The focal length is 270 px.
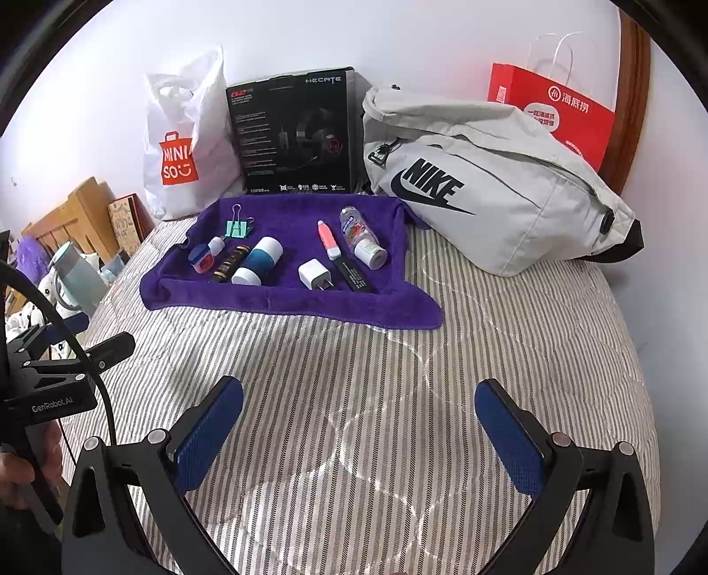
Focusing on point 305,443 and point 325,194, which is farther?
point 325,194

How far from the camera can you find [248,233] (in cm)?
40.3

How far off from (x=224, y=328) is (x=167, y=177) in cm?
33.6

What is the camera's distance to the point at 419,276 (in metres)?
0.341

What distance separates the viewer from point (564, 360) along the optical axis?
0.251 metres

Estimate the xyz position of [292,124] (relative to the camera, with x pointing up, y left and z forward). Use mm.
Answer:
(292, 112, 371)

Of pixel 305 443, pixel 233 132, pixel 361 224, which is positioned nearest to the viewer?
pixel 305 443

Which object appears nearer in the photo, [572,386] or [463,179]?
[572,386]

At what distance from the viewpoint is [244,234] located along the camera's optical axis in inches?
15.42

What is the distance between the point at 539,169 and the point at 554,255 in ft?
0.409

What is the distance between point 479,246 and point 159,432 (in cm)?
35.5

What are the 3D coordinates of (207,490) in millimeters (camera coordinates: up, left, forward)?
(-174, 140, 176)

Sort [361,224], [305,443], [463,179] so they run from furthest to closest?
1. [361,224]
2. [463,179]
3. [305,443]

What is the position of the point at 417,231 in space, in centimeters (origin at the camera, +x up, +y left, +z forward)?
(10.7, -8.9, 40.1)

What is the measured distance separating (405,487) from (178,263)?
40.0cm

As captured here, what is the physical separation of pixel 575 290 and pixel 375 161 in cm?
37.1

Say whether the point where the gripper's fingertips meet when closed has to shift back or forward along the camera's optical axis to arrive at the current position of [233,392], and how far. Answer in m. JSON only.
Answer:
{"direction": "back", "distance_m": 0.032}

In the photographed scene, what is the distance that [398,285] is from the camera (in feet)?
0.908

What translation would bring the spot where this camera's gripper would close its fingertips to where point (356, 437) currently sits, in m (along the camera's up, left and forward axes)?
(-0.082, 0.004, 0.089)

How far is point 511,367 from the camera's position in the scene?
0.829ft

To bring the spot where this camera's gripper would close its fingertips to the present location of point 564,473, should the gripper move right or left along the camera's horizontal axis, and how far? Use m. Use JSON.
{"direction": "right", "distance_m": 0.055}

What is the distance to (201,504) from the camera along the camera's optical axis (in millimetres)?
166

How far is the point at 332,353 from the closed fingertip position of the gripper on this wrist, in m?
0.148

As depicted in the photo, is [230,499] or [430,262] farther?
[430,262]

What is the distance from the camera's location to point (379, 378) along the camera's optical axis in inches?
10.04

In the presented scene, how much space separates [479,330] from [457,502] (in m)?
0.184

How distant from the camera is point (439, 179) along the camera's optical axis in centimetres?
31.8
